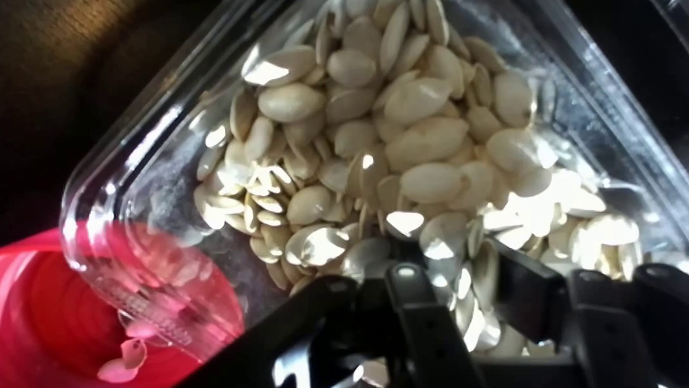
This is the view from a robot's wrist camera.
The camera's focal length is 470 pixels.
Q: Which is closer: point (552, 380), point (476, 61)?
A: Point (552, 380) is the nearer one.
Q: What's the straight distance from the seeds seen at (420, 142) over to point (552, 380) (millimeters)?
A: Estimated: 71 mm.
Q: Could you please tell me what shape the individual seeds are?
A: The seeds are flat ovals, some with a slightly pointed end.
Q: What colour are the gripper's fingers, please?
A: Black
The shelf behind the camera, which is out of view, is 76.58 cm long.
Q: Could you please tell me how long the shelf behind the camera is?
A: The shelf behind the camera is 76.58 cm long.
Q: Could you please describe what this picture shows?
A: A black gripper reaches over a clear plastic container of pale seeds, with a reddish-pink cup holding a few seeds at the lower left.
